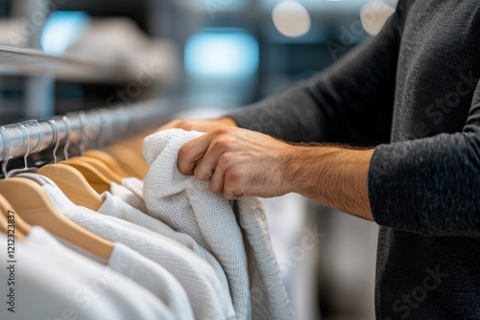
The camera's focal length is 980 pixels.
Weighing the surface at (341,189) against the hanger hook near (66,136) for camera distance, the nearer is the surface at (341,189).
The camera sees the wooden hanger near (70,177) at a depth of 1.56m.
The depth at the surface at (141,245) is 1.42m.
The distance from the camera to the surface at (208,227) is 1.52m.
Straight-line distance, the wooden hanger near (70,177) to the hanger hook near (66,136): 0.23m.
The surface at (167,192) and the surface at (208,227) are 0.08m apart.
